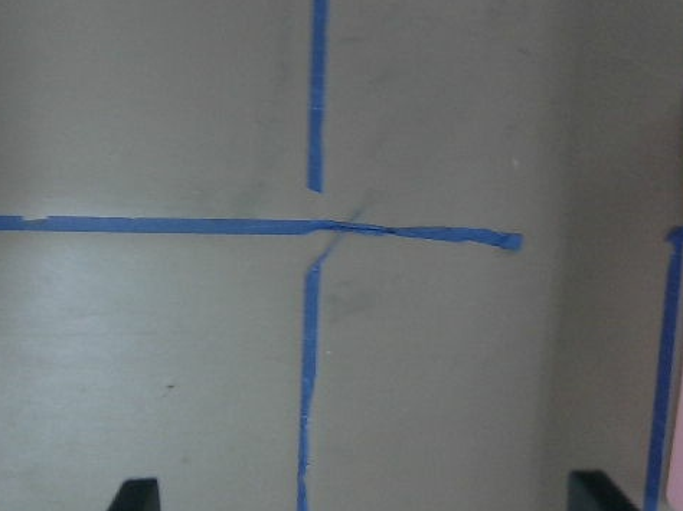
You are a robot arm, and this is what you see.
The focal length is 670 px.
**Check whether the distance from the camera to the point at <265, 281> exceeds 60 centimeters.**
no

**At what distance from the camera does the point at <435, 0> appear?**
around 42.0 centimeters

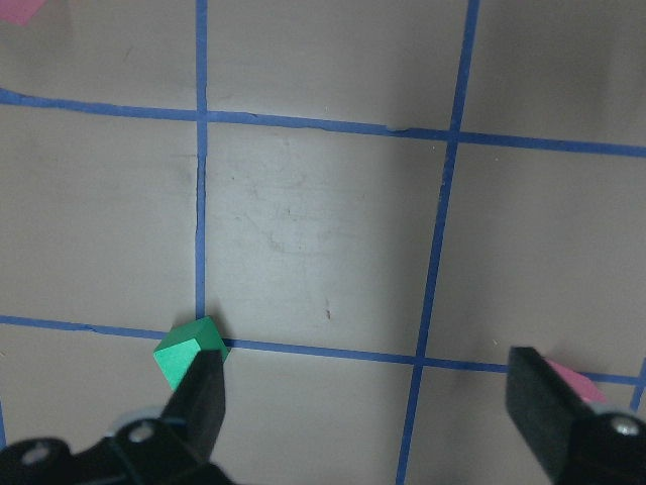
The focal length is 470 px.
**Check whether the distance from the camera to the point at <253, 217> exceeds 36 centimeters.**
yes

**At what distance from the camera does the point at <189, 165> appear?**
around 46.1 centimeters

